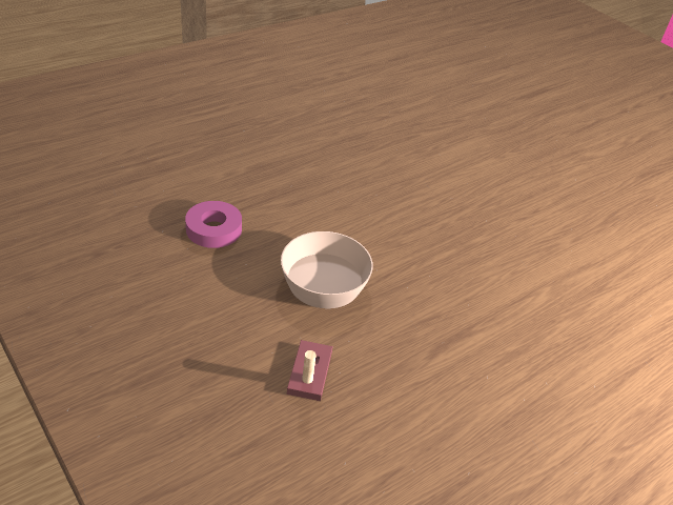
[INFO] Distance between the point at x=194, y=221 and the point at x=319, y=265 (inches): 6.7 inches
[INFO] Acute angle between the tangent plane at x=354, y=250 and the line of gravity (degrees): 16 degrees
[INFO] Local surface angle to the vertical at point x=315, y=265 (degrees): 90 degrees
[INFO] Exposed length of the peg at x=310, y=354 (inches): 1.6 inches
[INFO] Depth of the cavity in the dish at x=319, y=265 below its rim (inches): 1.1 inches
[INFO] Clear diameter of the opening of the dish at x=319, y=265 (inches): 4.2 inches
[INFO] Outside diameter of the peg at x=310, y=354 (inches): 0.4 inches
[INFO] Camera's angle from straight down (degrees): 48 degrees
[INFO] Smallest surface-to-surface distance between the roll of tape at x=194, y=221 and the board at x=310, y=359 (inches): 7.3 inches
